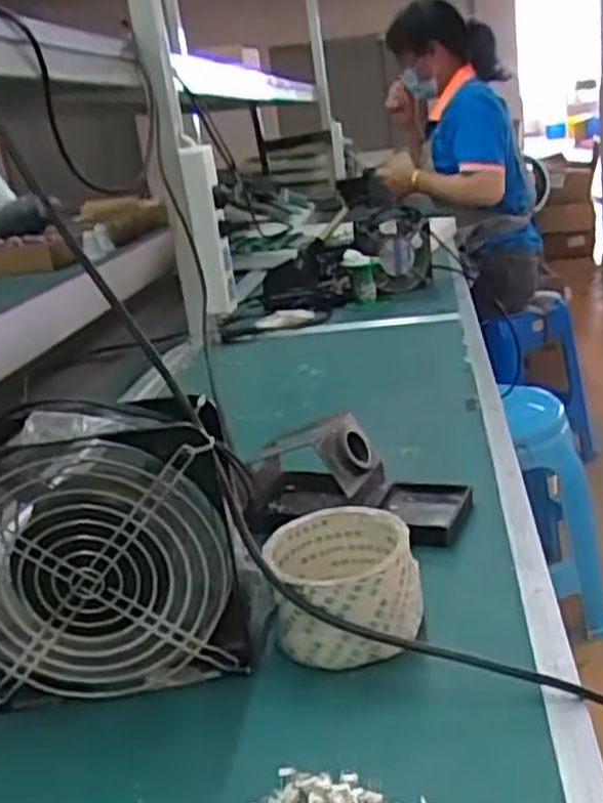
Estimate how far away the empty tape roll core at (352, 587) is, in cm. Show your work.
Endpoints: (345, 506), (345, 670)
Physical span ≈ 9.4 cm
Span in the image = 670 - 506 = 164 px
Focal length ≈ 810 px
Depth = focal length * physical span / span in the image = 810 * 9.4 / 164 = 46.4 cm
